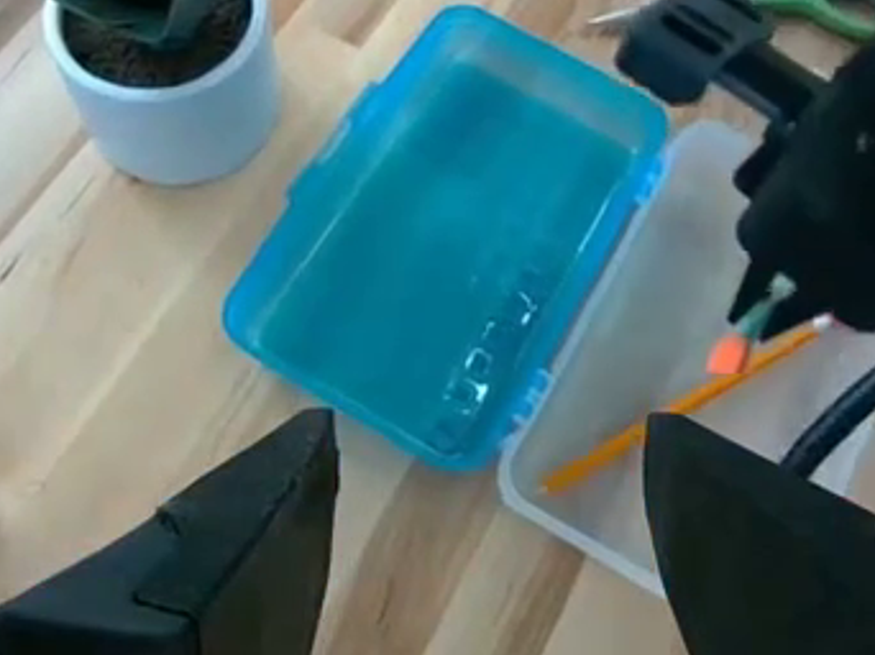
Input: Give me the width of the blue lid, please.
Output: It's about 14.5cm across.
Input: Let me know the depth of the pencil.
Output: The depth is 37.4cm.
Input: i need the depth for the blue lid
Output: The camera is 39.8cm from the blue lid.
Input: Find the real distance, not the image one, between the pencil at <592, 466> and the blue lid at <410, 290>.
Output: I'd say 11.7cm.
